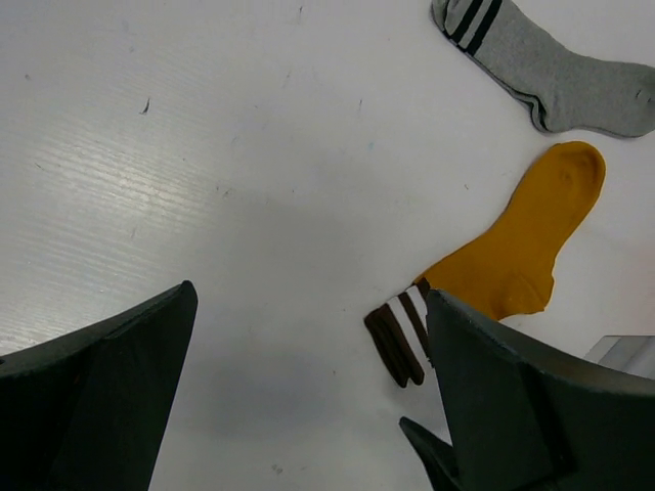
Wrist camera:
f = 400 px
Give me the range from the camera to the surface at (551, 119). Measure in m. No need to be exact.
0.40 m
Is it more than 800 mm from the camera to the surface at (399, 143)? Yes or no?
no
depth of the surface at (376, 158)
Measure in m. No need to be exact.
0.34 m
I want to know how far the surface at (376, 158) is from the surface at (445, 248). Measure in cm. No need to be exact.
10 cm
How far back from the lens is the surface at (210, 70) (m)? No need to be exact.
0.29 m
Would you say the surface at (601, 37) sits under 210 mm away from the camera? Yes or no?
no
